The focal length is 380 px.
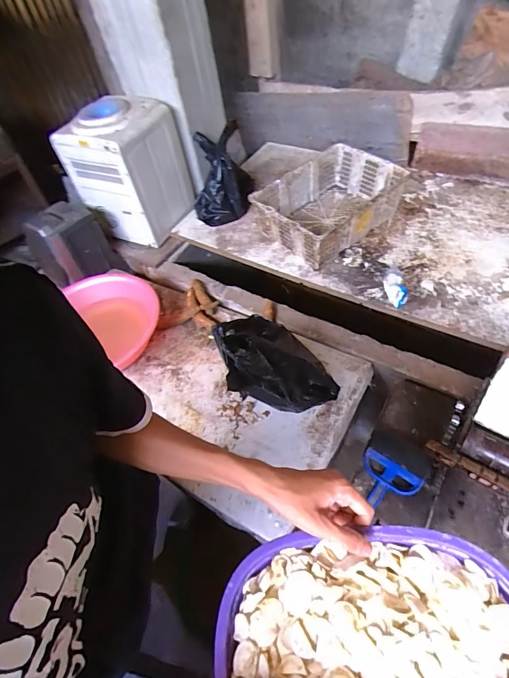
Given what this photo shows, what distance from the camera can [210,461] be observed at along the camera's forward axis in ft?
1.416

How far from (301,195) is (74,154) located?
79.1 cm

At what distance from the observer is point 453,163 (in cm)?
146.7

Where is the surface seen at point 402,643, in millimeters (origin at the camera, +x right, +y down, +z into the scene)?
(137, 282, 349)

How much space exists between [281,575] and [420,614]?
14.0 cm

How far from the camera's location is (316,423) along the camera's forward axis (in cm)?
97.9

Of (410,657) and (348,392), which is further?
(348,392)

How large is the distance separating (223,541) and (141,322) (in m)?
0.727

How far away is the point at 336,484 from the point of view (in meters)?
0.419

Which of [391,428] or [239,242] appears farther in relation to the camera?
[239,242]

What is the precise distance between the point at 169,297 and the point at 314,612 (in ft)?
3.624

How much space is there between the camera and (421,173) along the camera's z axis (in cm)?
151.4

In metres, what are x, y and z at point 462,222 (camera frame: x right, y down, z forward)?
(0.723, -0.406, 1.314)

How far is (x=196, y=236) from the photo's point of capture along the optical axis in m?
1.422

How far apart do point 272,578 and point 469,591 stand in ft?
0.647

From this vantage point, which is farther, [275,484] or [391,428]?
[391,428]

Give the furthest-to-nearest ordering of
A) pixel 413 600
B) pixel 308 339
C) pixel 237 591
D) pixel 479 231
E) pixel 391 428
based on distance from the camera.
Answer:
pixel 479 231 > pixel 308 339 > pixel 391 428 > pixel 237 591 > pixel 413 600

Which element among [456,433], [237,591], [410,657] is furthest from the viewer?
[456,433]

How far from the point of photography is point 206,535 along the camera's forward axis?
3.799 ft

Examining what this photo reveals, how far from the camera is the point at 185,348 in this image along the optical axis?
1.173 m

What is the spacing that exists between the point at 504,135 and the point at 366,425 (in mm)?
1156

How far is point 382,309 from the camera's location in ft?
3.762

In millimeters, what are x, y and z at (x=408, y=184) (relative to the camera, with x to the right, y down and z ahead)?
(587, -588, 1440)
